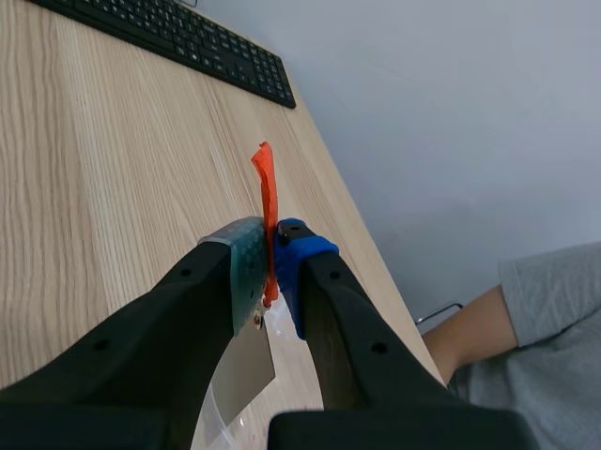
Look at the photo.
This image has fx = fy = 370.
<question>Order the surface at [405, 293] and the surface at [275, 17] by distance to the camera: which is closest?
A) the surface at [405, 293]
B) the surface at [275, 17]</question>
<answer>B</answer>
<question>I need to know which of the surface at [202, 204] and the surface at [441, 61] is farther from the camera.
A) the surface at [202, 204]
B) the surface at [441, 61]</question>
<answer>B</answer>
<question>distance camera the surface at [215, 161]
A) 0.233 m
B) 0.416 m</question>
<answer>B</answer>
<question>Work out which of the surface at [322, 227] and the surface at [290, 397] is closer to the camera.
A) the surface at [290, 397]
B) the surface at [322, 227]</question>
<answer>A</answer>
